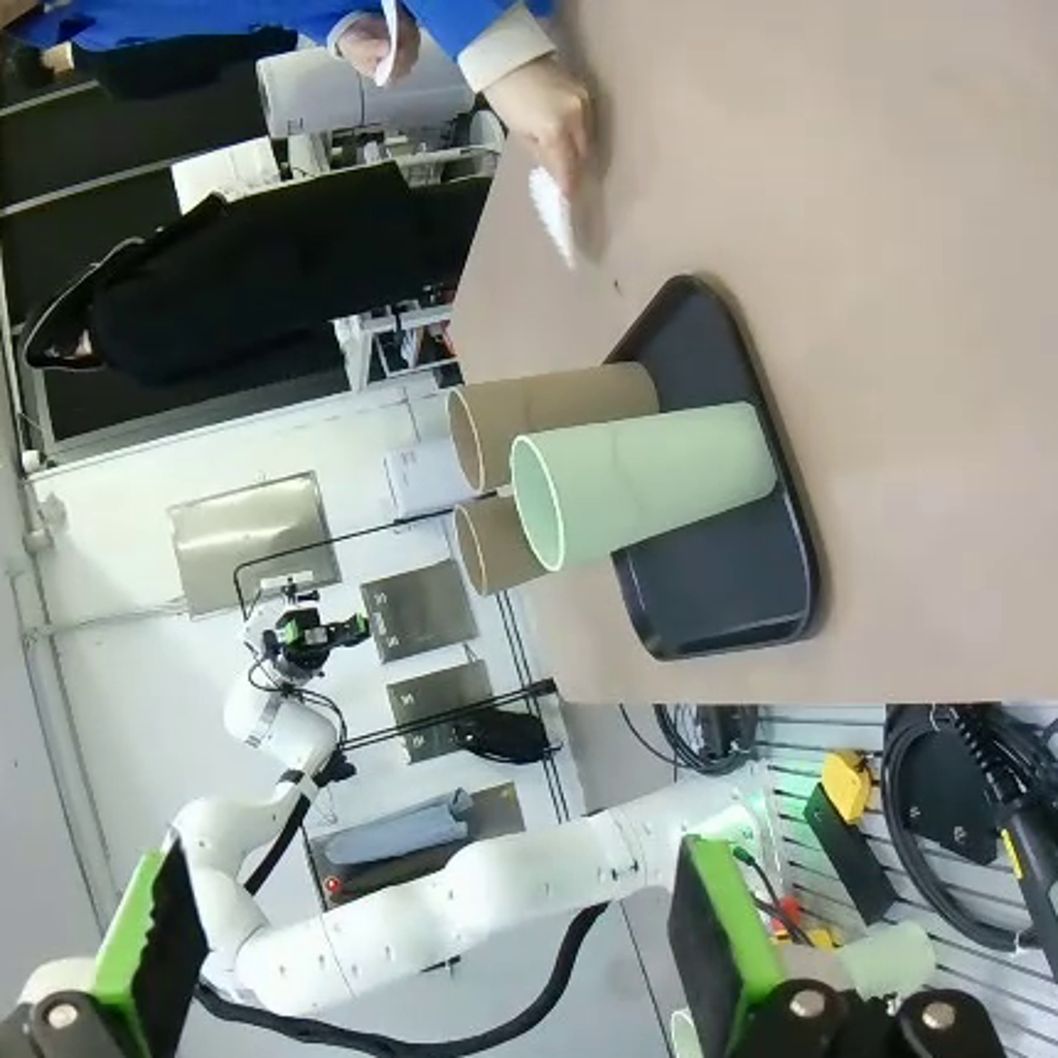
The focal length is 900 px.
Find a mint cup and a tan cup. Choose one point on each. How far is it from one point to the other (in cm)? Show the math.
Mint cup: at (604, 485), depth ≈ 51.0 cm
Tan cup: at (495, 412), depth ≈ 65.4 cm
Offset across the image ≈ 9.0 cm
Depth offset = 65.4 - 51.0 = 14.4 cm
Distance = √(offset across the image² + depth offset²) = √(9.0² + 14.4²) = 17.0 cm
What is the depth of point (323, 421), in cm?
454.6
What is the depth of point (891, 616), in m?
0.463
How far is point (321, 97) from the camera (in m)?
2.815
